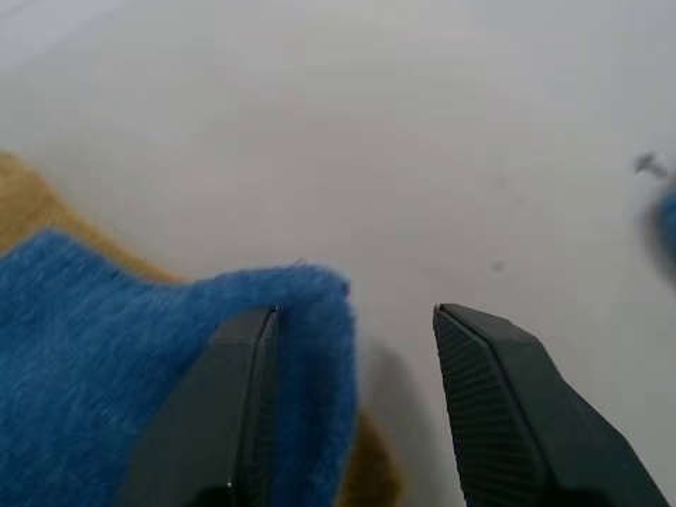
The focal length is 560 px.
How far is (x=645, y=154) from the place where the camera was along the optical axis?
136 mm

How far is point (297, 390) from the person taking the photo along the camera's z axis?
0.325 ft

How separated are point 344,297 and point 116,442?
1.89 inches

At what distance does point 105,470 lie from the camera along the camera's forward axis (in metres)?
0.085

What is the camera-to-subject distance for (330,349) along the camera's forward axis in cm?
10.4

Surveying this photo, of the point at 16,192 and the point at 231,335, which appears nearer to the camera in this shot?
the point at 231,335

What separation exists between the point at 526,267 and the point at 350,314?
39 mm

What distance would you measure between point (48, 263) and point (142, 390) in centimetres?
4.3

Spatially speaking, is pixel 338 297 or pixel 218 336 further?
pixel 338 297

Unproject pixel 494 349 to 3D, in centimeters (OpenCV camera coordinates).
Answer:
(2.2, 1.4, 8.1)

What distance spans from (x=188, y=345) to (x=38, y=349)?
30mm

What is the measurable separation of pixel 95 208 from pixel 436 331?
7.5cm

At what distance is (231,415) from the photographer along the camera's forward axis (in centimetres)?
6.6

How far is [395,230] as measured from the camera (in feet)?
0.384

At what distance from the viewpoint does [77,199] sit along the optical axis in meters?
0.118

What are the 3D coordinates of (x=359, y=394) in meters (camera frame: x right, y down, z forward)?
(0.004, 0.025, 0.097)

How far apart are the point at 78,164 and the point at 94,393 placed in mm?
58

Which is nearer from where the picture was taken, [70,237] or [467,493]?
[467,493]

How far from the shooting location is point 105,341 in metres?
0.103

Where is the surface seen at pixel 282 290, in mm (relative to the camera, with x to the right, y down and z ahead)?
(-11, 7, 110)

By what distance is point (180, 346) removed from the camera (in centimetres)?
10.1
